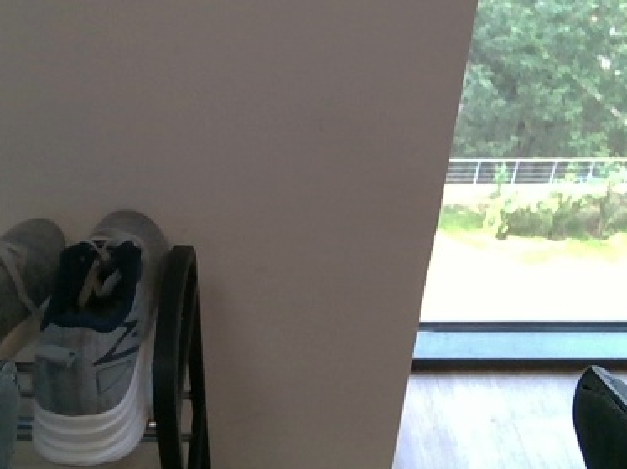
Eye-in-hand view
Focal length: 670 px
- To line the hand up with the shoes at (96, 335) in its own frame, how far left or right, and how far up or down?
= left by 10.7 cm / down by 21.1 cm
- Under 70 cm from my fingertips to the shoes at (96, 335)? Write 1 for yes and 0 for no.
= 1
